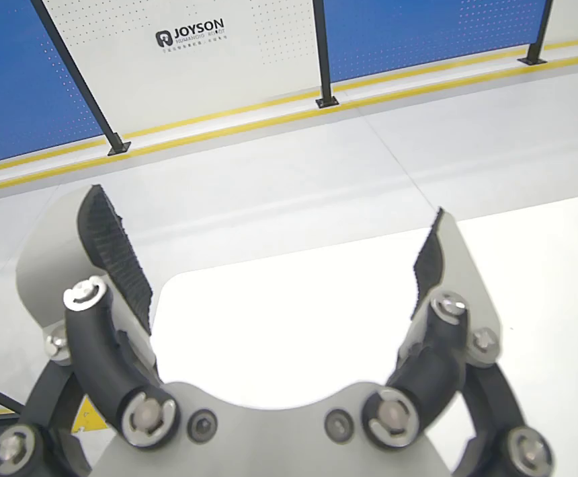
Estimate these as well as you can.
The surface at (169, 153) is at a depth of 2.0 meters.
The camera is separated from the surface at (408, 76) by 2.1 meters.
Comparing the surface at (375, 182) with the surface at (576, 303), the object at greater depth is the surface at (375, 182).
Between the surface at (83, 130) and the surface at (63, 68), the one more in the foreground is the surface at (63, 68).
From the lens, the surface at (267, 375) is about 0.4 meters away.
